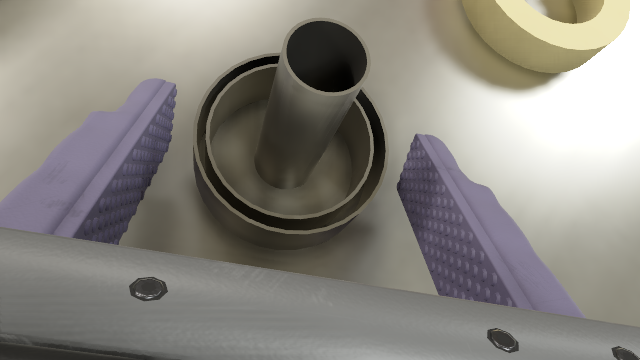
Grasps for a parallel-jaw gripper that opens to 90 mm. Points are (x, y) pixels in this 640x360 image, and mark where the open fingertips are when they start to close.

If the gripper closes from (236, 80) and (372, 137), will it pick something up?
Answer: Yes

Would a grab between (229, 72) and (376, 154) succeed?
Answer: Yes

